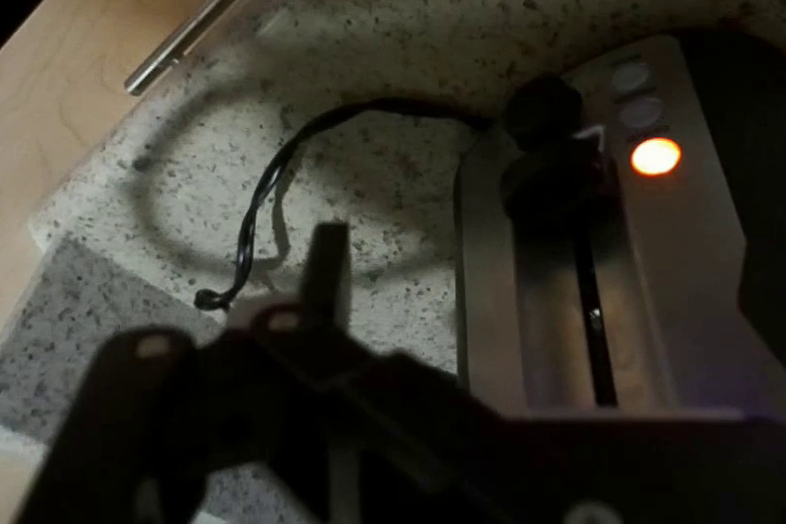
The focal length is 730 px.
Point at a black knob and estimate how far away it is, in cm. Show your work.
Location: (545, 105)
Edge pixels: (510, 134), (576, 90)
Size in pixels = sqrt((576 - 510)^2 + (134 - 90)^2) = 79 px
Actual size: about 2.8 cm
Distance from the camera = focal length * actual size / size in pixels = 730 * 2.8 / 79 = 25.9 cm
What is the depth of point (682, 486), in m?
0.084
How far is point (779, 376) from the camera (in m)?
0.164
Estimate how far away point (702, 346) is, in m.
0.178
